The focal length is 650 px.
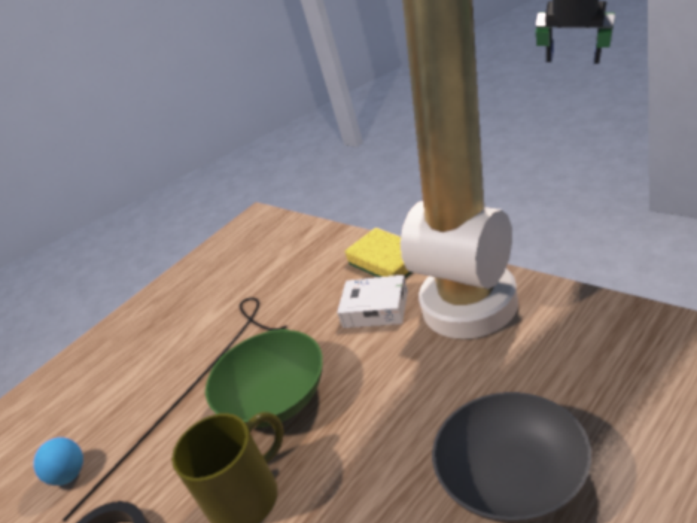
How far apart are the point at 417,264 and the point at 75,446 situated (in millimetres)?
468

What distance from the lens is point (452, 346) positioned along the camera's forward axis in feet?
2.62

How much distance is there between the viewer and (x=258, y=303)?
0.97 metres

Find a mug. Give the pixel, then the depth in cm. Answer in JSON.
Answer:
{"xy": [242, 482], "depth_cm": 63.1}

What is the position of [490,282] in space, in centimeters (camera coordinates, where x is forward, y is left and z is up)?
(76.4, -16.4, -2.5)

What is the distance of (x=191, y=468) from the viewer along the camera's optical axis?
67.6 cm

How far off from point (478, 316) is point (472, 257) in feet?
0.30

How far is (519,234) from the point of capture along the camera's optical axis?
2.20 metres

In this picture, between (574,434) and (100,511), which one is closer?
(574,434)

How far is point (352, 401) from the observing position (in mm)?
768

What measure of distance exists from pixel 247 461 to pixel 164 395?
0.27 m

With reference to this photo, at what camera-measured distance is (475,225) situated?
0.73 meters

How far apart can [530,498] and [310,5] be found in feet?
8.13

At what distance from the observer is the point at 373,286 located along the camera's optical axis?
887mm

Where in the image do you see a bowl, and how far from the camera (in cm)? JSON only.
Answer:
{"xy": [265, 376], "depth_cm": 83.5}

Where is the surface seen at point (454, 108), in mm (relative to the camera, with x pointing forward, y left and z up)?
(682, -109, 158)

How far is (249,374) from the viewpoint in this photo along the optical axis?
2.735ft
